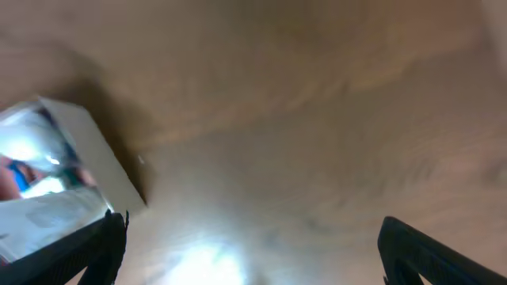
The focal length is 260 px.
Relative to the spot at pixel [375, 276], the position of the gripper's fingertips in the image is higher.
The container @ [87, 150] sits 33 centimeters from the gripper's fingertips.
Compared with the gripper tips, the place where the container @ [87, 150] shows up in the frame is higher.
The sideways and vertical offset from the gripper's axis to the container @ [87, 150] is 22 centimeters left and 8 centimeters down.
